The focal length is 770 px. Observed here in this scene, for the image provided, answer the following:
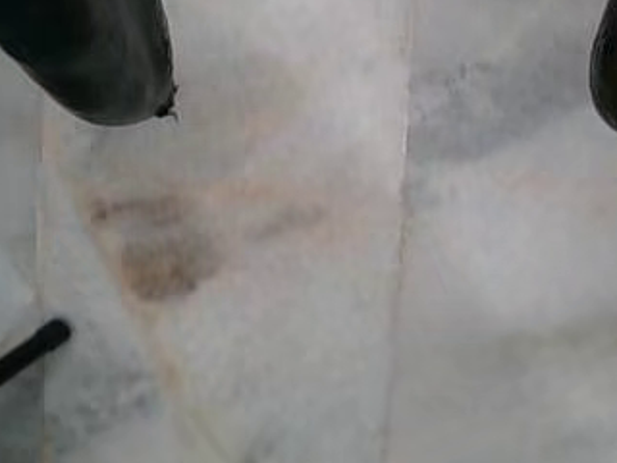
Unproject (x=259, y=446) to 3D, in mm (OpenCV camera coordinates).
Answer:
(-42, 190, 715)

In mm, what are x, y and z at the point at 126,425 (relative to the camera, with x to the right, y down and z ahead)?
(-164, 174, 736)

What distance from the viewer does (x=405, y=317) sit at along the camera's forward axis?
66.6cm

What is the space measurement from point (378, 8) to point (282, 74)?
0.10m

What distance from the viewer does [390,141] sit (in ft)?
2.06

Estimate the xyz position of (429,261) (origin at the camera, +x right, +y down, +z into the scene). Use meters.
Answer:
(0.102, 0.024, 0.650)

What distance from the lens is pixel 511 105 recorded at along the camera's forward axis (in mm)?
603

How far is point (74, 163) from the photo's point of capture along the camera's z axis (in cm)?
68.4

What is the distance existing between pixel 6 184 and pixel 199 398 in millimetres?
254

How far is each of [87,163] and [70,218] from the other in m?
0.05

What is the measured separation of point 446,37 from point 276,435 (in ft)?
1.24

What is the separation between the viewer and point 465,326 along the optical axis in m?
0.66

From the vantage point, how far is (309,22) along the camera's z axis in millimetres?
617

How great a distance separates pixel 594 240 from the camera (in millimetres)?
626

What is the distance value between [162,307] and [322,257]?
5.99 inches

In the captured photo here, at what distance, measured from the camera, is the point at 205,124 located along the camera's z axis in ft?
2.15

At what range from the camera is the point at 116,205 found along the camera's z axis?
0.69 m

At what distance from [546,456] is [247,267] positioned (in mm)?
303
